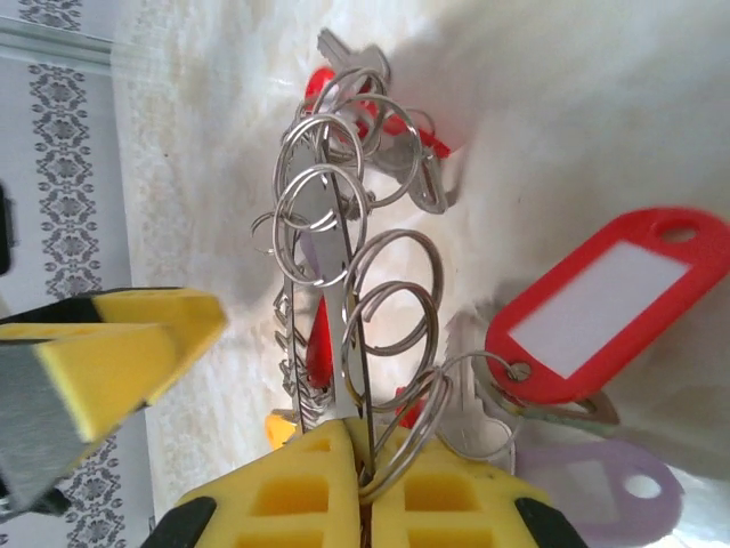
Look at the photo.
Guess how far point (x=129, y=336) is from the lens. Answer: 14.9 cm
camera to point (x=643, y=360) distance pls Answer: 9.3 cm
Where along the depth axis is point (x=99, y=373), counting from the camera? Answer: 14.2 cm
